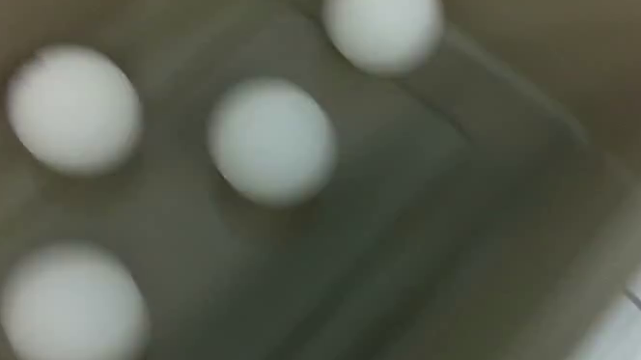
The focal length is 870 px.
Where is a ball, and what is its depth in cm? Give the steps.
Pixel: (72, 97)
Endpoints: (32, 154), (119, 67)
Size in pixels = sqrt((119 - 32)**2 + (154 - 67)**2) = 123 px
Actual size ~ 3.9 cm
Distance = focal length * actual size / size in pixels = 870 * 3.9 / 123 = 27.6 cm
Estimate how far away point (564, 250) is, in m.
0.26
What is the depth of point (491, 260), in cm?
31.0
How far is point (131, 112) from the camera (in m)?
0.29
